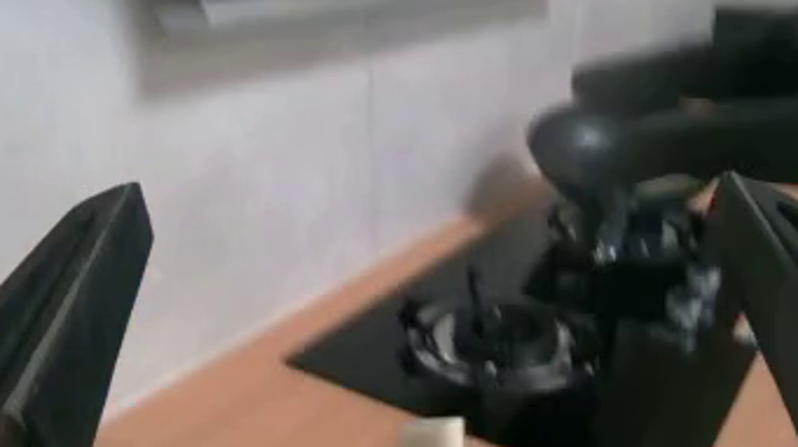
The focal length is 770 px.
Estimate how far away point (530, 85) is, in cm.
134.8
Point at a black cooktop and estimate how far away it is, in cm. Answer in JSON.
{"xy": [609, 406], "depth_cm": 79.2}
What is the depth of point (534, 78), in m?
1.36
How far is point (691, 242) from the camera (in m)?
0.98
